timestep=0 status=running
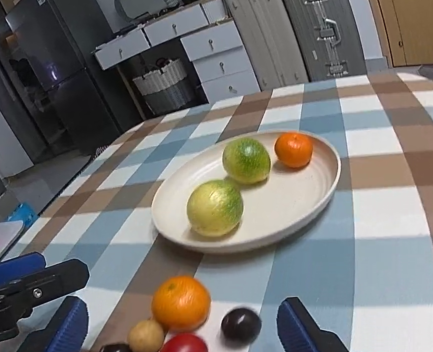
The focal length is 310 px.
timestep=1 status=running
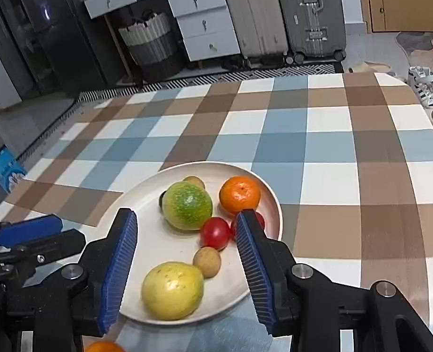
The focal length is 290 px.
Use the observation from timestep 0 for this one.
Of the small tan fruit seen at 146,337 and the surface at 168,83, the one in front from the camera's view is the small tan fruit seen at 146,337.
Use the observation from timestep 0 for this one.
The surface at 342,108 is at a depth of 45 cm.
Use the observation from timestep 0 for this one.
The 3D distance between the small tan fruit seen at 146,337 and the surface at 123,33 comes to 228 cm.
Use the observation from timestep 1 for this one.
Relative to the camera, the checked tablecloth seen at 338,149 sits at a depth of 35 cm.
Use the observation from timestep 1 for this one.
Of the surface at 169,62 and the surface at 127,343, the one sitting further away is the surface at 169,62.
